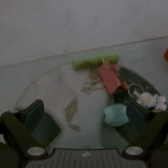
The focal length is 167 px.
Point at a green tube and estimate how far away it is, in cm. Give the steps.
Position in the image: (95, 61)
Endpoints: (72, 65), (119, 58)
Size in pixels = √((119 − 72)² + (65 − 58)²) = 48 px
True size ≈ 7.8 cm
Distance from the camera = focal length × true size / size in pixels = 167 × 7.8 / 48 = 27.1 cm
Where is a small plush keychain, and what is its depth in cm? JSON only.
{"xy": [151, 99], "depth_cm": 22.7}
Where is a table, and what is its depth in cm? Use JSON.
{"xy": [42, 29], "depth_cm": 32.3}
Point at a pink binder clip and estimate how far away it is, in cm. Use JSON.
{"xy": [111, 78], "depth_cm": 24.3}
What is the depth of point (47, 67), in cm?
26.2
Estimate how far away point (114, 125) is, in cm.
20.5
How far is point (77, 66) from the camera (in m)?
0.261
